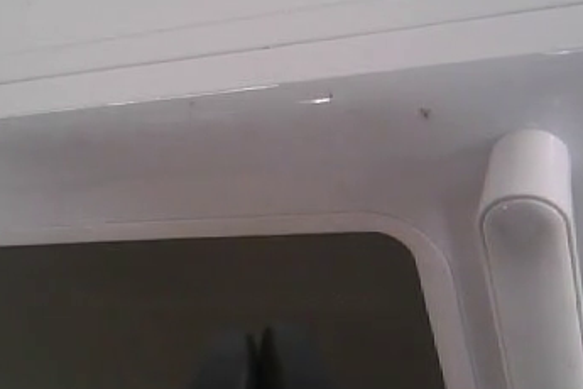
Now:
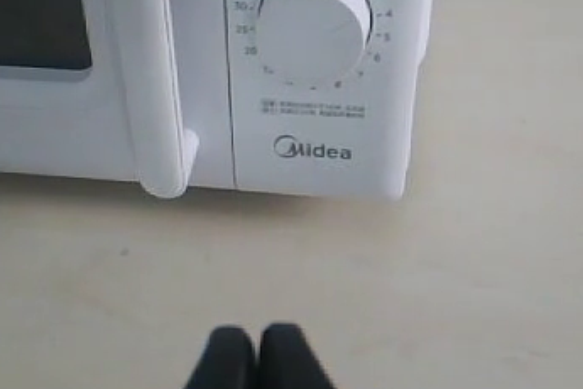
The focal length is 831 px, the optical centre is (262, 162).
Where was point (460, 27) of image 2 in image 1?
out of view
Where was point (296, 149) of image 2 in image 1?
out of view
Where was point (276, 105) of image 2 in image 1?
out of view
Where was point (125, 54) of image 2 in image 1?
out of view
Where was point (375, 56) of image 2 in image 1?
out of view
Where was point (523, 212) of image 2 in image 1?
out of view
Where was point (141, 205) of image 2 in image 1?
out of view
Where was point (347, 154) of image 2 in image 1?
out of view
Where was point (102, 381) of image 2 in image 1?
out of view
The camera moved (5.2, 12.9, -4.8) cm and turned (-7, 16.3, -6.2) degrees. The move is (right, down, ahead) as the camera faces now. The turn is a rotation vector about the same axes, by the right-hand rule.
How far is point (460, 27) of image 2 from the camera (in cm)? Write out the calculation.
In image 1: out of view, so can't triangulate
Depth ≈ 58.1 cm
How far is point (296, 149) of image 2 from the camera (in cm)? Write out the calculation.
In image 1: out of view, so can't triangulate
Depth ≈ 37.6 cm
